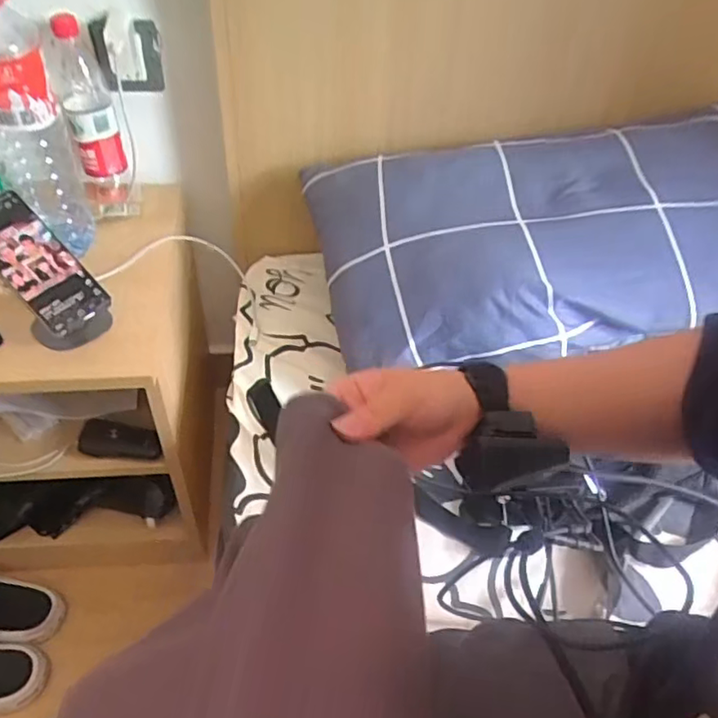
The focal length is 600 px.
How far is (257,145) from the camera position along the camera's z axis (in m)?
1.23

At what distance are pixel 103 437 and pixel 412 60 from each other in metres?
0.70

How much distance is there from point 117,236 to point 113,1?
0.32m

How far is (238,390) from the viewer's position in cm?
77.2

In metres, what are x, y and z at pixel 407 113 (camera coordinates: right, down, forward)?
(0.083, -0.436, 1.138)

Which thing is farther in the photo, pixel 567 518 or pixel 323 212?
pixel 323 212

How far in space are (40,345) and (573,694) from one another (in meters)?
0.63

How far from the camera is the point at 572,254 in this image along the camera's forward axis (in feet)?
2.27

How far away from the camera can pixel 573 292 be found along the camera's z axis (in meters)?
0.67

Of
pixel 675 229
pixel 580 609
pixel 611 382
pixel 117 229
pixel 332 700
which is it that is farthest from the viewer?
pixel 117 229

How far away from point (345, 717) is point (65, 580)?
77.7 centimetres

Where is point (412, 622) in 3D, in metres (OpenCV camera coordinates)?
(0.033, 0.160, 0.352)

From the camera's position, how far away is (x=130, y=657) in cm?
33.7

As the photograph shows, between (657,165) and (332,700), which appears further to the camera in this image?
(657,165)

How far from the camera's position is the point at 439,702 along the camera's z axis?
1.106 ft

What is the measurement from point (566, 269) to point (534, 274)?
42 mm

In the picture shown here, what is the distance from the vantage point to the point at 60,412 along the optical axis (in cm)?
83.9

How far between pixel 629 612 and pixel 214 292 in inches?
35.76

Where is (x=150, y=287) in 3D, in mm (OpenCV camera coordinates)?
(-265, -89, 755)

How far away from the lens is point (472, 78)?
39.05 inches

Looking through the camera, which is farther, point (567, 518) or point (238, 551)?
point (567, 518)

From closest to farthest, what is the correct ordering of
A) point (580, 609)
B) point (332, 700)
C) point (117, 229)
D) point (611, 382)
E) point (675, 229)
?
point (332, 700), point (611, 382), point (580, 609), point (675, 229), point (117, 229)

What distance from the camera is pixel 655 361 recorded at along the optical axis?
0.42 metres
